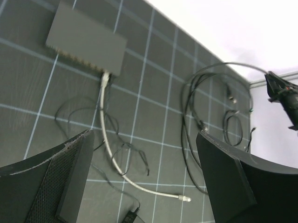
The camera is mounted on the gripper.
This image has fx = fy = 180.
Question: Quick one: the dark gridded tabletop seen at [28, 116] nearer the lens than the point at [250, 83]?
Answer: yes

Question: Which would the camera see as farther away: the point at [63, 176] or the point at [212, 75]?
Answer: the point at [212, 75]

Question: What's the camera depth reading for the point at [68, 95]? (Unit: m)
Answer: ~0.368 metres

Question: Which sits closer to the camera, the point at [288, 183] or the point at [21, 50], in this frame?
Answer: the point at [288, 183]

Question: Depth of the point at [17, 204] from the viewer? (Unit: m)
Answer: ~0.061 metres

